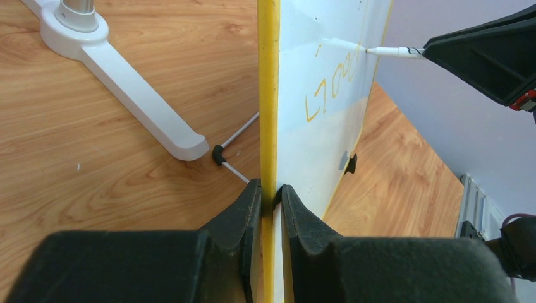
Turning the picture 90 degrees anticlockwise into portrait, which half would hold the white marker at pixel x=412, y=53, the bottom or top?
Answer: Top.
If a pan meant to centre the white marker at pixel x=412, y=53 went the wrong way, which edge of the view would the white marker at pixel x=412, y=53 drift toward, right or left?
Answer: Right.
